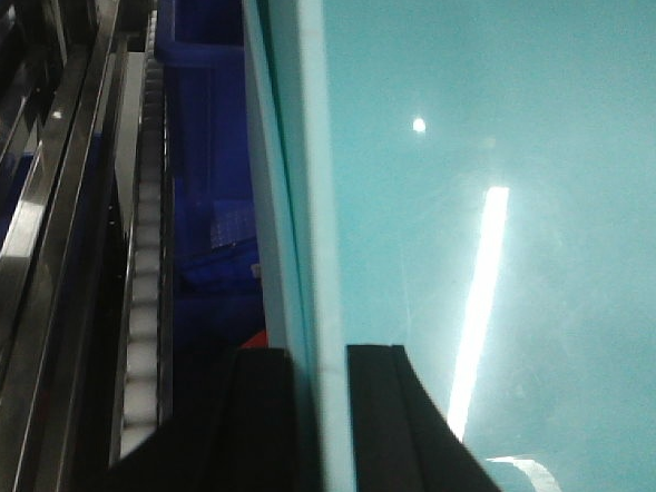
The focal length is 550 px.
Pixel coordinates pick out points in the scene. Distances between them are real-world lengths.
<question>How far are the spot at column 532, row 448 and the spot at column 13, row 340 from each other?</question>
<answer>38.5 centimetres</answer>
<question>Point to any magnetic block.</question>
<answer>I'd need a view that shows the magnetic block, and this one doesn't.</answer>
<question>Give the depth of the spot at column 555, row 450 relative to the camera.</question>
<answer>20.4 centimetres</answer>
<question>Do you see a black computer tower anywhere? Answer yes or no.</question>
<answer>No</answer>
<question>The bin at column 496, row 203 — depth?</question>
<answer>21.6 centimetres</answer>
